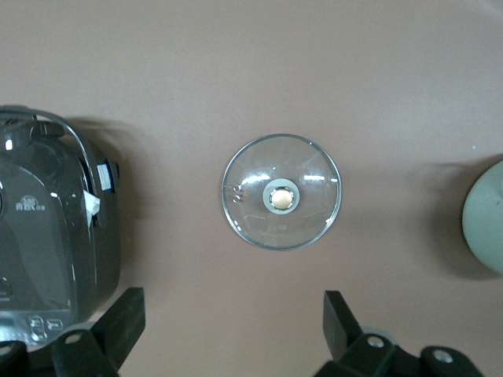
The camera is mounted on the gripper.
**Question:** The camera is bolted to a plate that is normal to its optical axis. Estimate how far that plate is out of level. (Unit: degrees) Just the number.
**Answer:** 8

